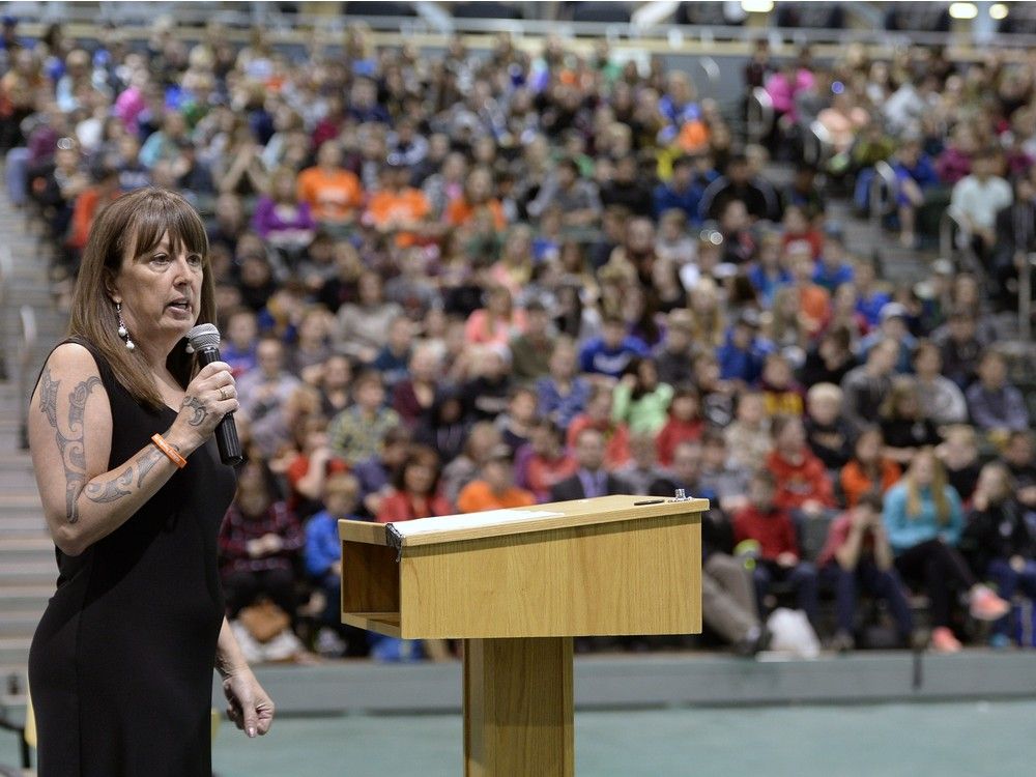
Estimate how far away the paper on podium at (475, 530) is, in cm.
492.6
